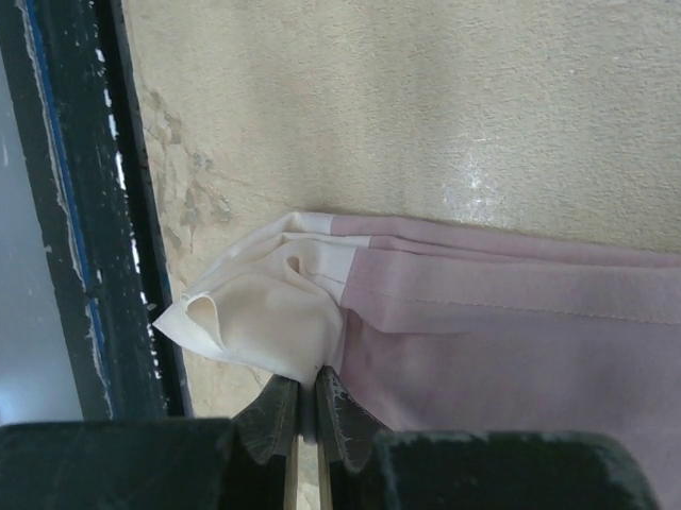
lens-to-pixel column 181, row 222 distance:
21.8 centimeters
estimated depth of pixel column 179, row 78:
19.6 centimeters
pixel column 60, row 225 distance to camera:
28.2 centimeters
estimated depth of pixel column 125, row 66:
21.8 centimeters
nearer the camera, pixel column 416, row 131 or pixel column 279, row 73:
Pixel column 416, row 131
camera range to pixel column 445, row 66:
12.9 centimeters
Euclidean distance pixel column 179, row 78 to pixel column 181, row 222:
6.5 centimeters
